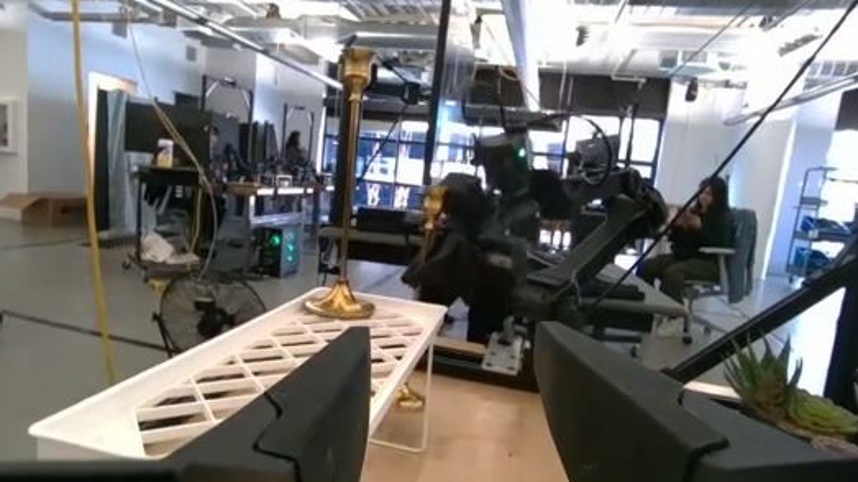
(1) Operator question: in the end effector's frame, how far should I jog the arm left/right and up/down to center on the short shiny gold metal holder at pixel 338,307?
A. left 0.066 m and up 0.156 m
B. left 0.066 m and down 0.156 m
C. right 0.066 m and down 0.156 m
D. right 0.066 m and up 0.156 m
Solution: B.
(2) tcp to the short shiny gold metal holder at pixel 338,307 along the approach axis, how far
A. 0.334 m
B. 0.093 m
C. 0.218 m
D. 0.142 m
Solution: A.
